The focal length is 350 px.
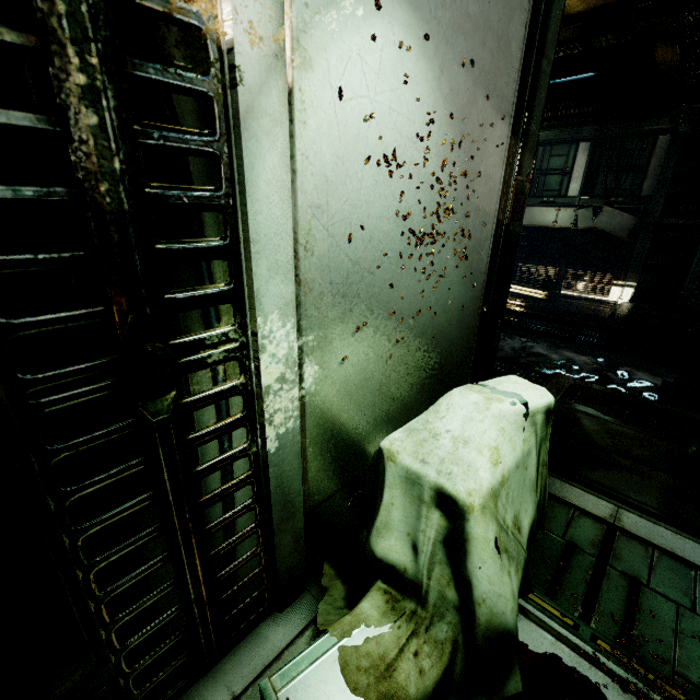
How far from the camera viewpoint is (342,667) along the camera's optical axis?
3.78ft

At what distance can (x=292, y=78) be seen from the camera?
38.6 inches

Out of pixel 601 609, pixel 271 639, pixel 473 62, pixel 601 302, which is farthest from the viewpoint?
pixel 601 302

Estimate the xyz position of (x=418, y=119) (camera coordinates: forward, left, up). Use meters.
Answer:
(1.41, -0.28, 0.93)

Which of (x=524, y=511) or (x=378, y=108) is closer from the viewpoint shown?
(x=378, y=108)

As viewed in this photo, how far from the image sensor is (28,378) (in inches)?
29.3

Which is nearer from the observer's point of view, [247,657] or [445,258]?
[247,657]

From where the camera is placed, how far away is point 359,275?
1.41 metres

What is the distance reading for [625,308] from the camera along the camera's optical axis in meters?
9.50

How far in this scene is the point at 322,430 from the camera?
151 centimetres

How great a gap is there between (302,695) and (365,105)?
1.94 meters

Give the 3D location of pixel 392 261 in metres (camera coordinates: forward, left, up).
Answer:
(1.54, -0.19, 0.39)

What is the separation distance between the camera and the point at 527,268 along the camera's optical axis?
12.1 m

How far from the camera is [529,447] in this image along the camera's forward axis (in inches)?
59.2

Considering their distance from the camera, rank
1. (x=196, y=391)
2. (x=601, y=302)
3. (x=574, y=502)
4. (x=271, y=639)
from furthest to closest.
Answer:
(x=601, y=302) → (x=574, y=502) → (x=271, y=639) → (x=196, y=391)

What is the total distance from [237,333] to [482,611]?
1215 millimetres

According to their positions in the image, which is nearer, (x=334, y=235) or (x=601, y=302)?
(x=334, y=235)

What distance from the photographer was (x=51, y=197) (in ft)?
2.27

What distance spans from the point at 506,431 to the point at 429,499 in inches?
16.2

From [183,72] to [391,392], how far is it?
1471 mm

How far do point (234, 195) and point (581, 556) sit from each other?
2.42 meters

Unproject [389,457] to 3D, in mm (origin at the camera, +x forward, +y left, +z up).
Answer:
(1409, -161, -434)

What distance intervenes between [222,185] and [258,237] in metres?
0.16
